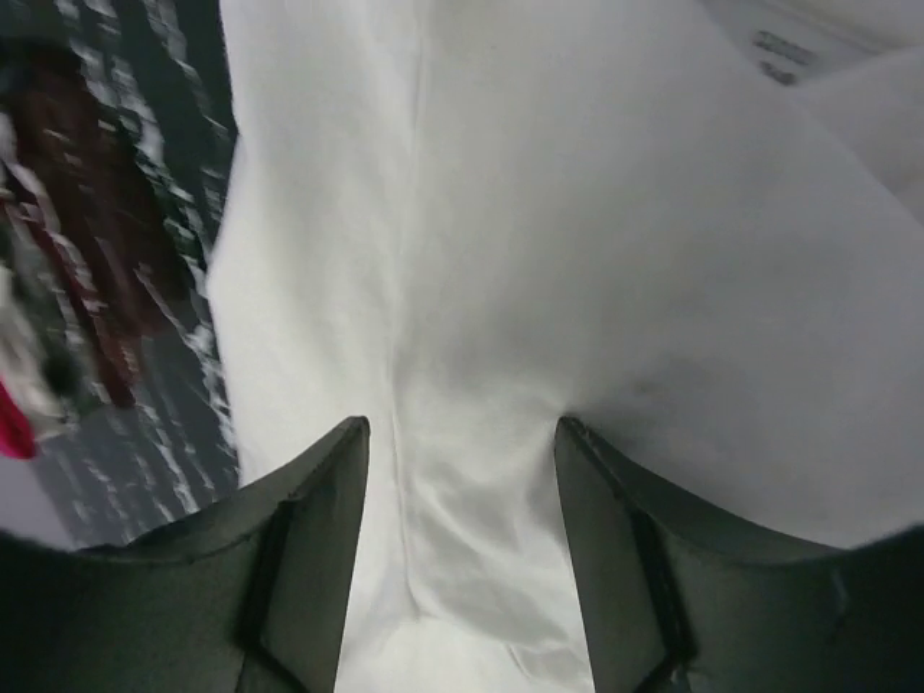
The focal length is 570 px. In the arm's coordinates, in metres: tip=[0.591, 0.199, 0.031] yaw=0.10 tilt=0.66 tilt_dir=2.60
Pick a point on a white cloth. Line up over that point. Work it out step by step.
White cloth: pixel (511, 215)
Going straight down, the gripper lands at: (479, 408)
Gap right in the image ~ 0.005 m
Gap up in the image ~ 0.053 m
Image right, in the arm's axes = (cos(yaw), sin(yaw)) = (cos(0.10), sin(0.10)) = (0.995, 0.100)
Image up, in the arm's axes = (-sin(yaw), cos(yaw)) = (-0.100, 0.995)
Move = gap right * image right + gap up * image up = 0.005 * (0.995, 0.100) + 0.053 * (-0.100, 0.995) = (0.000, 0.053) m
Target = tip + move = (0.591, 0.199) + (0.000, 0.053) = (0.591, 0.252) m
Length of the move = sqrt(0.000**2 + 0.053**2) = 0.053 m
Lined up before moving (within 0.02 m)? 0.053 >= 0.02, so no
